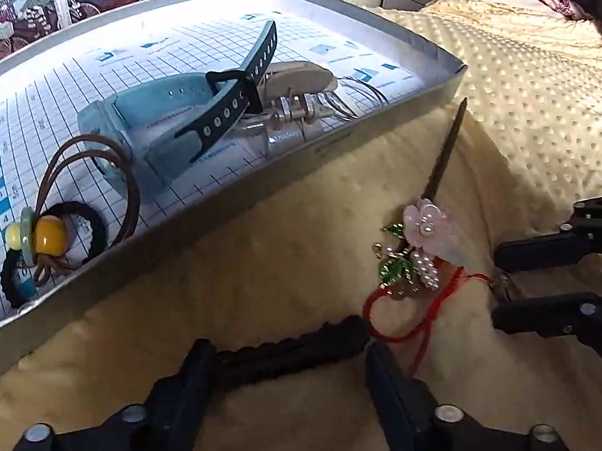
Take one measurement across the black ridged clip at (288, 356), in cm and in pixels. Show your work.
Physical size ≈ 1.2 cm
Endpoints: (283, 338), (293, 373)
Size in pixels = √((293 − 283)² + (373 − 338)²) = 36 px
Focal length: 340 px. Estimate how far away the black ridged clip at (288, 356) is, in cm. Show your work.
Distance from the camera = focal length × physical size / size in pixels = 340 × 1.2 / 36 = 11.3 cm
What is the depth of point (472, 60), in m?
0.27
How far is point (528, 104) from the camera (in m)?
0.25
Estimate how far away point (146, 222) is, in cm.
13.8
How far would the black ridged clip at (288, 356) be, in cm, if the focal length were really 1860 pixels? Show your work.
Distance from the camera = focal length × physical size / size in pixels = 1860 × 1.2 / 36 = 62.0 cm
